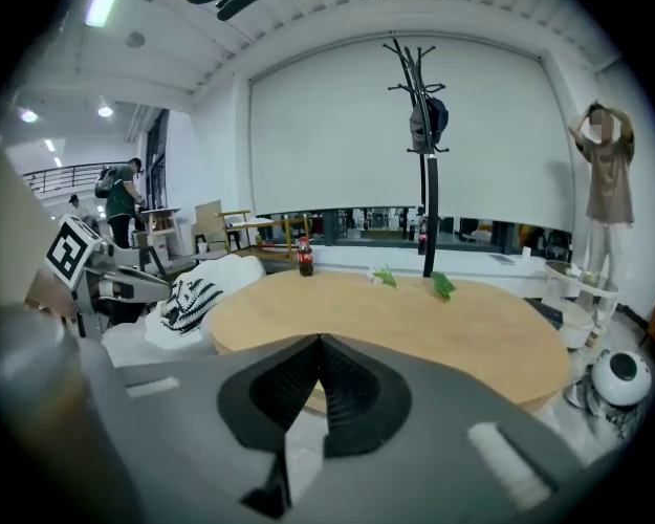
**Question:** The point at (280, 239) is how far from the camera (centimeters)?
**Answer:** 194.3cm.

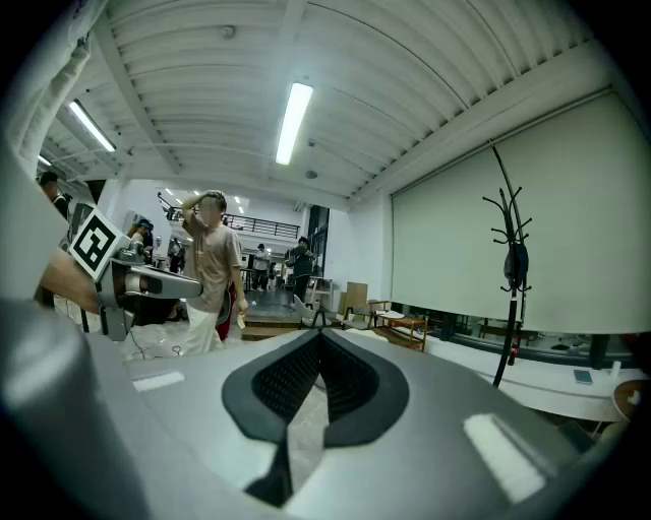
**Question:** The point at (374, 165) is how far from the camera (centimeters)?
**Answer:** 227.4cm.

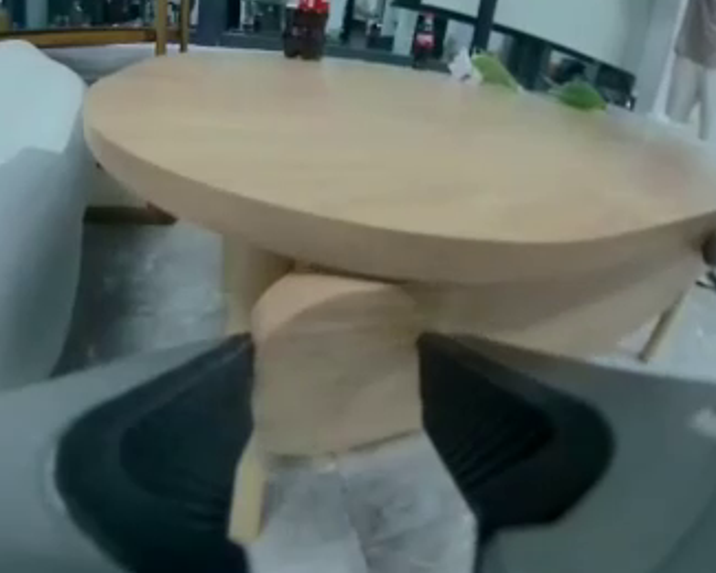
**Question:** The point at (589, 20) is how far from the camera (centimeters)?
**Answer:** 122.0cm.

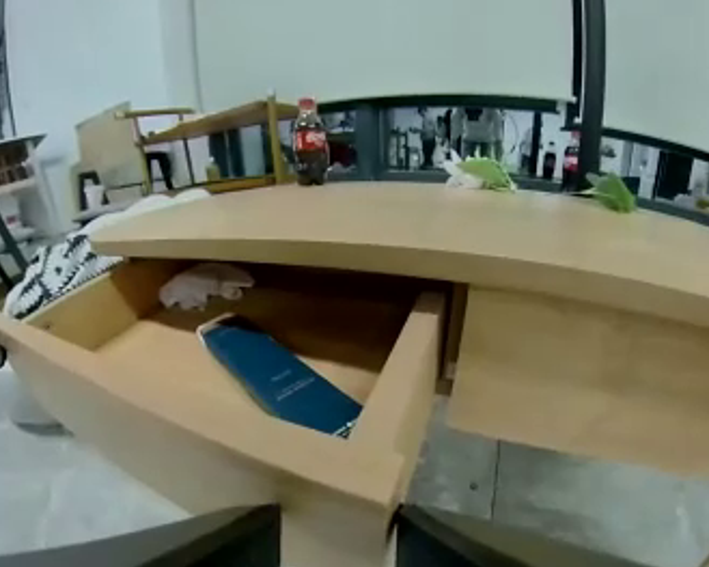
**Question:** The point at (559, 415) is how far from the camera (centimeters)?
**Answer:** 16.4cm.

